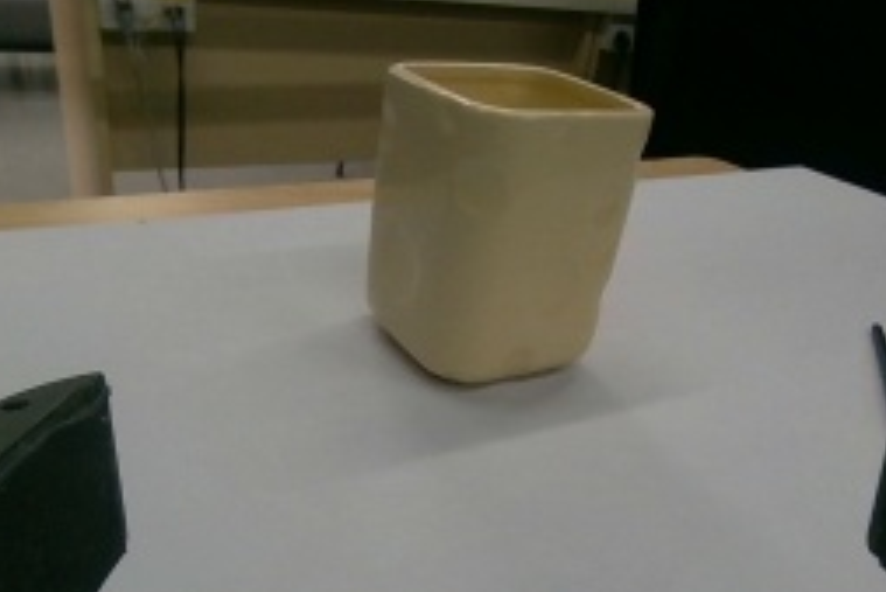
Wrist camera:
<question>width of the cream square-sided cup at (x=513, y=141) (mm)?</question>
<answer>Somewhere near 100mm.</answer>
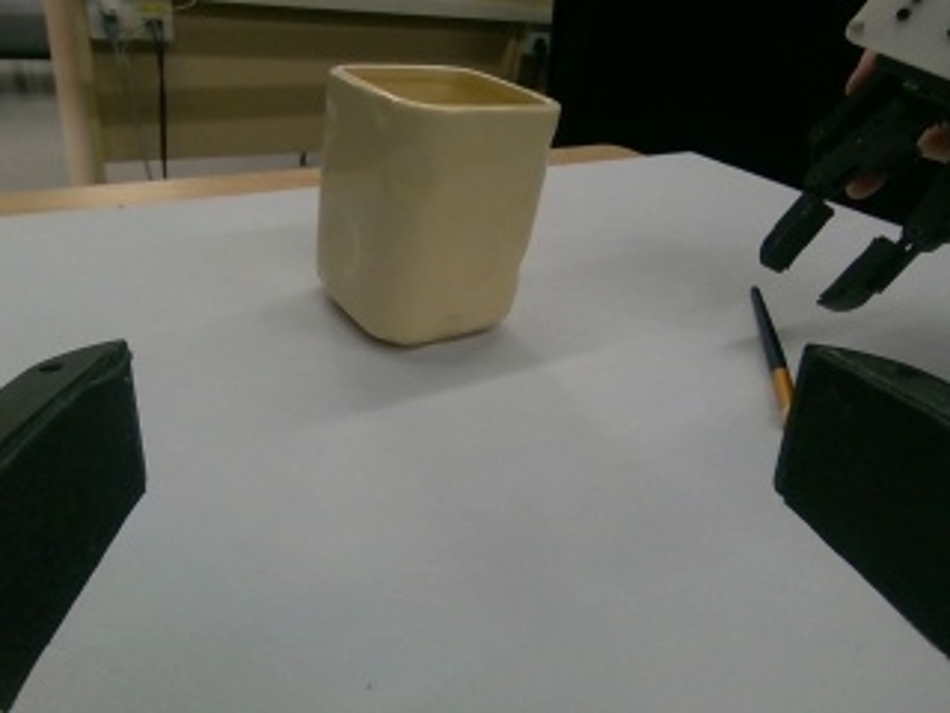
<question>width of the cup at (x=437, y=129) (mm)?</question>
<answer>Somewhere near 99mm.</answer>
